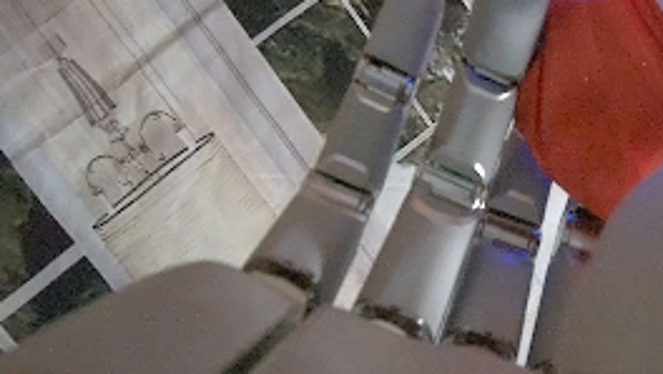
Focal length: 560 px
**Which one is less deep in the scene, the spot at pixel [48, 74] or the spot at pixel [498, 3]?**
the spot at pixel [498, 3]

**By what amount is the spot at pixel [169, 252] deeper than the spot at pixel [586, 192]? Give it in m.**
0.392 metres

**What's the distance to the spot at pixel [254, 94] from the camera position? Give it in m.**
0.489 metres

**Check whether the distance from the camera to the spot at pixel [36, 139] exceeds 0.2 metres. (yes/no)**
yes

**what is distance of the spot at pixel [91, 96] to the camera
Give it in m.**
0.513 metres

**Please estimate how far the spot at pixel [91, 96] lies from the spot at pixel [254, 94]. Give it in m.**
0.117 metres

